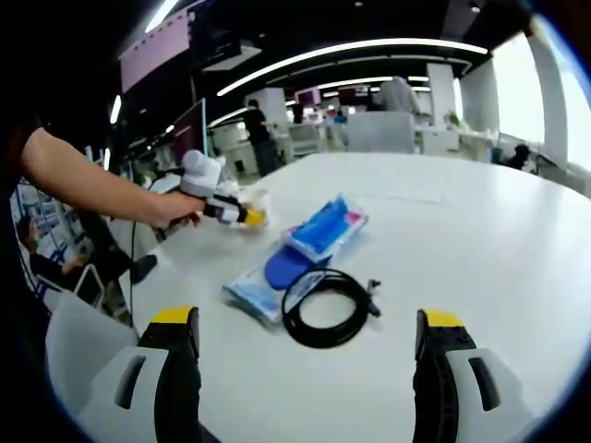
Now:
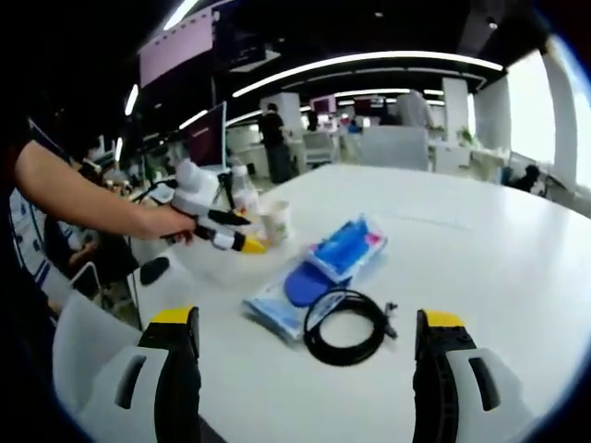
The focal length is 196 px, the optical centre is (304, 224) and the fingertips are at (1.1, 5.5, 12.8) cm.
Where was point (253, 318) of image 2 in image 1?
[233, 304]
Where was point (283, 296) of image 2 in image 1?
[263, 280]
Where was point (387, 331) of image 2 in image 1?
[370, 309]
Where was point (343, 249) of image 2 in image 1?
[321, 229]
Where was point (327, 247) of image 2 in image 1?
[305, 229]
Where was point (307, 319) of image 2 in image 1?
[285, 300]
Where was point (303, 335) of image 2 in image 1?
[282, 317]
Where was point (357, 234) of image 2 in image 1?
[337, 214]
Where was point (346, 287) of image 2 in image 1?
[326, 266]
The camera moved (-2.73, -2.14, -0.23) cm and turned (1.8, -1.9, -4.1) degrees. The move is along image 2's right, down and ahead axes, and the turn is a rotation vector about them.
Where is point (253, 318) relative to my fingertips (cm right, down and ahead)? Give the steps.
Same point in image 1: (233, 304)
Lens distortion: too large to triangulate
Depth by eye ~ 26.2 cm
Right of the camera ~ -7.6 cm
Down from the camera ~ 14.1 cm
Offset = (right, down, depth) - fingertips = (-7.6, 14.1, 26.2) - (1.1, 5.5, 12.8) = (-8.7, 8.6, 13.4) cm
Between the fingers? no
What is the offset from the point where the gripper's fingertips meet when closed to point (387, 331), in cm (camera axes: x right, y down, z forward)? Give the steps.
Same point in image 1: (370, 309)
Lens distortion: too large to triangulate
Depth by eye ~ 19.8 cm
Right of the camera ~ 10.2 cm
Down from the camera ~ 13.0 cm
Offset = (right, down, depth) - fingertips = (10.2, 13.0, 19.8) - (1.1, 5.5, 12.8) = (9.1, 7.5, 7.0) cm
Between the fingers? no
